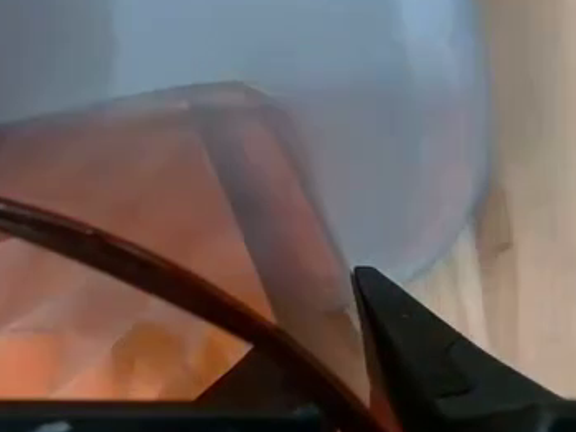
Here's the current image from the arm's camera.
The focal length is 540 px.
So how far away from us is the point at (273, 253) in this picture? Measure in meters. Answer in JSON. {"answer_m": 0.227}
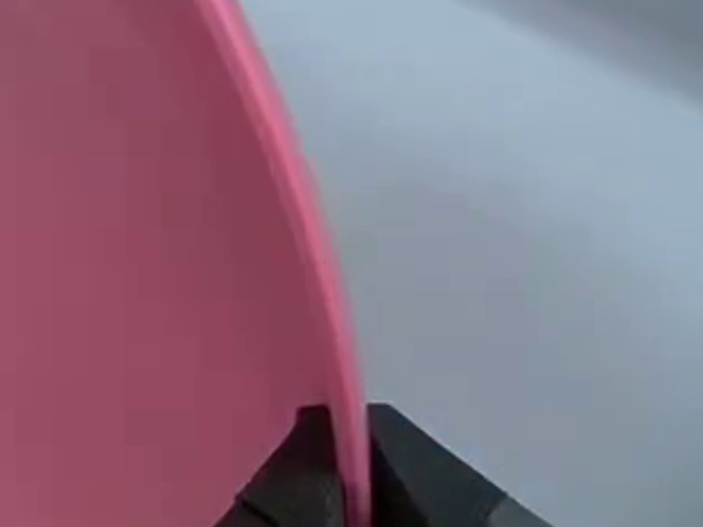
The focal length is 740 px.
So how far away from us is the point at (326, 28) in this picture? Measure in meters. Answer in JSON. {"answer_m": 0.224}
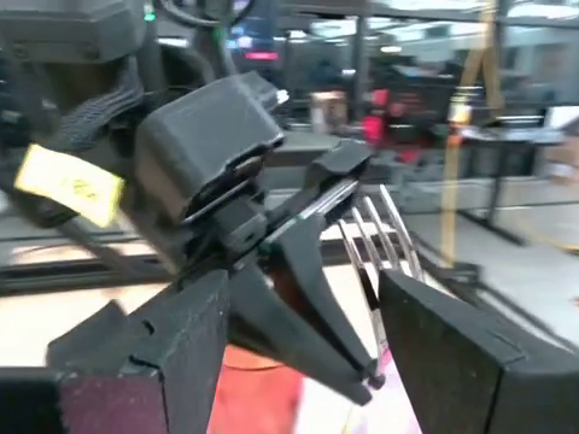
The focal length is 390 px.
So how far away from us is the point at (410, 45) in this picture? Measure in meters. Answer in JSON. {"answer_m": 3.492}
